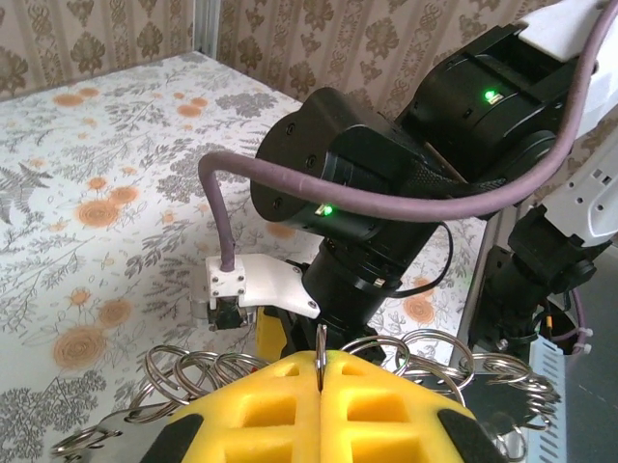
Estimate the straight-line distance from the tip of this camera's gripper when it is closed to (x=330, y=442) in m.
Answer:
0.038

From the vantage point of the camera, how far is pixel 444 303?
0.478 meters

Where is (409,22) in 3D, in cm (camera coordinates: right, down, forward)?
(17.5, -37.5, 66.8)

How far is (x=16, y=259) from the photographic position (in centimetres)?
37.3

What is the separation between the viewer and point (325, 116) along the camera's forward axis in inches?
6.83

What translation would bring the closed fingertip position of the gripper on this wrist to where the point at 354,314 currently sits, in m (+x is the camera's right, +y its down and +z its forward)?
(0.026, 0.019, 0.150)

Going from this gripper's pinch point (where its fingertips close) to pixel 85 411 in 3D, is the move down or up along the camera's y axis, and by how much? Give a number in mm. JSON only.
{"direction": "down", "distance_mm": 109}

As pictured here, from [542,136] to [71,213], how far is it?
1.524 ft

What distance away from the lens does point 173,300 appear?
38.6 cm

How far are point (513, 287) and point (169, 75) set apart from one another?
27.43 inches

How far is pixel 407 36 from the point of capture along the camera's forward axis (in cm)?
68.1

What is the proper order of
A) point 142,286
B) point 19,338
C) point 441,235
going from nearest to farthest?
point 19,338, point 142,286, point 441,235

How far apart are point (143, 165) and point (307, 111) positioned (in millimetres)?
412

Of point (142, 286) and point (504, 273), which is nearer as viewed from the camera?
point (142, 286)

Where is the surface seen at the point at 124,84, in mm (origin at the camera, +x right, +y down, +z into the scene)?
(-335, -263, 663)

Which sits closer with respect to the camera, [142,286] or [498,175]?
[498,175]

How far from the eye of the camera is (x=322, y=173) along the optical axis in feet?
0.548

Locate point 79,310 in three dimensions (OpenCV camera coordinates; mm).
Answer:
(-221, 74, 354)

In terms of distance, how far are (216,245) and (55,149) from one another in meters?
0.268

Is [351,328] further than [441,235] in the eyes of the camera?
No

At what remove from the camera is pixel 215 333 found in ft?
1.219

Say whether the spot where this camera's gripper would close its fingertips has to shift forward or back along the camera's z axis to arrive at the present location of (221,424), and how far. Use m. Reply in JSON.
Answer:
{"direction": "back", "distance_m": 0.033}

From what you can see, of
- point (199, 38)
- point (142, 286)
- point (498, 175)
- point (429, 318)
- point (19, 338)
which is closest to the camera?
point (498, 175)

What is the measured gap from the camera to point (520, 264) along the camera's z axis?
452 millimetres

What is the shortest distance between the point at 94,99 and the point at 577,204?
2.262 feet

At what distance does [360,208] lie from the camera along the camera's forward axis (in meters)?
0.123

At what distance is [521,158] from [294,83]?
0.731 m
